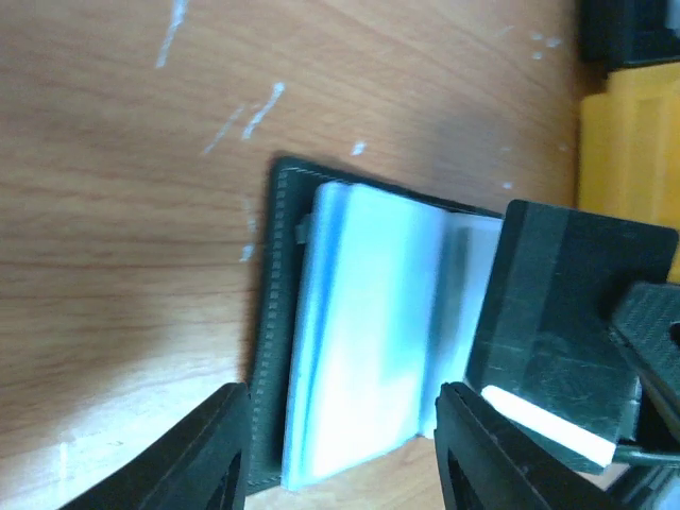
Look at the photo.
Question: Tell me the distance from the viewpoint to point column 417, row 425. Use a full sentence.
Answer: The distance between the lens and point column 417, row 425 is 0.171 meters.

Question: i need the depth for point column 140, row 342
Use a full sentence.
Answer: The camera sees point column 140, row 342 at a depth of 0.105 meters.

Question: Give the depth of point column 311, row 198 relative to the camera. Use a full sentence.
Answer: From the lens, point column 311, row 198 is about 0.129 meters away.

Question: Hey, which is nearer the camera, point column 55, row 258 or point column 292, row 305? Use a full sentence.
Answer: Between point column 55, row 258 and point column 292, row 305, the one more in the foreground is point column 55, row 258.

